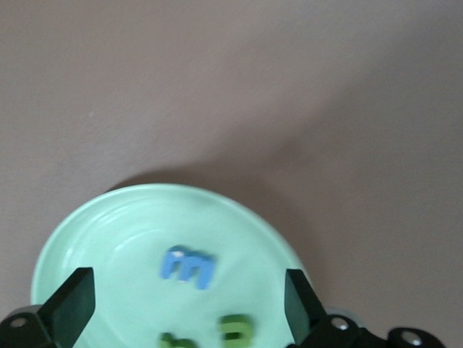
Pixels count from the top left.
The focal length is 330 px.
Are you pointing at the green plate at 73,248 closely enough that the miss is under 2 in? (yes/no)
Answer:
no
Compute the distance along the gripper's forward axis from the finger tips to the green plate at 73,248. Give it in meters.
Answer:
around 0.076 m
